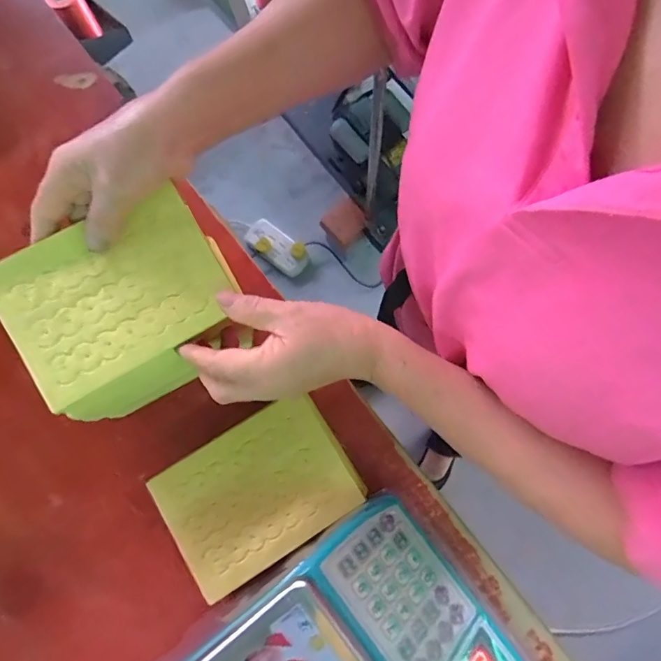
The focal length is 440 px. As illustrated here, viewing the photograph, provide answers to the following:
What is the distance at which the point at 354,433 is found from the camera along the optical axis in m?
0.432

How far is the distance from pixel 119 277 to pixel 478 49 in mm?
282

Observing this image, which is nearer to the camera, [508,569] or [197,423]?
[197,423]

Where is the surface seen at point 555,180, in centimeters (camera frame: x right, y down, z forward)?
(9.9, -6.6, 19.6)

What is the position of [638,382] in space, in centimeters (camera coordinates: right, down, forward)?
(13.7, 2.3, 19.8)

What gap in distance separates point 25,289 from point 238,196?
1095 millimetres

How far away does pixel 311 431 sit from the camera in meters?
0.405

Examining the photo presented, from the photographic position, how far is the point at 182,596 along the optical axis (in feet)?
1.289

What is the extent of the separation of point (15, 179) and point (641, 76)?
21.52 inches

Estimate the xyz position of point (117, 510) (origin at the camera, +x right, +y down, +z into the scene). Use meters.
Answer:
(-0.203, 0.172, 0.424)

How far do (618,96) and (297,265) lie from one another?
1209 mm

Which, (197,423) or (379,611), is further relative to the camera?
(197,423)

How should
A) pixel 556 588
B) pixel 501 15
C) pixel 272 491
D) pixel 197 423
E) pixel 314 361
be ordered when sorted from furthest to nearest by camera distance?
pixel 556 588, pixel 197 423, pixel 272 491, pixel 314 361, pixel 501 15

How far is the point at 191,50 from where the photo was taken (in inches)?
66.69

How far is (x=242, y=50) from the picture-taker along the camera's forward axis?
32.9 centimetres

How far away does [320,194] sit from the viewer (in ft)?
4.702

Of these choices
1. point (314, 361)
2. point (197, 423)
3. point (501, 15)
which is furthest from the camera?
point (197, 423)

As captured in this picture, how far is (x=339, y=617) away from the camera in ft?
1.073

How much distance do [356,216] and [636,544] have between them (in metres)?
1.083

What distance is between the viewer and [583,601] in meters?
1.195

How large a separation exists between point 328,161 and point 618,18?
1.103 metres

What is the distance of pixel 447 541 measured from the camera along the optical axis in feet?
1.364

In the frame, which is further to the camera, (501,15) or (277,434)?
(277,434)
